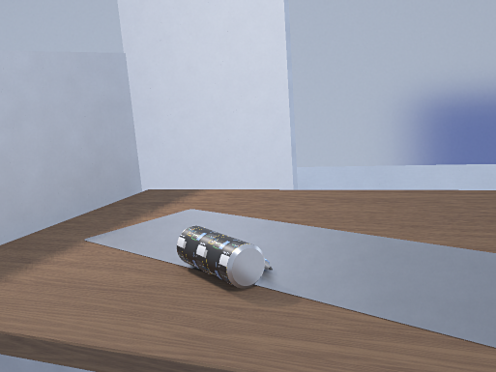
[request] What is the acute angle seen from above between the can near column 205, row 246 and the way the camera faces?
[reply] Roughly 34°
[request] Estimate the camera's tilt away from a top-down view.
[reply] Roughly 80°
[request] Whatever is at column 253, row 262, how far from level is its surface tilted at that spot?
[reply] Roughly 90°
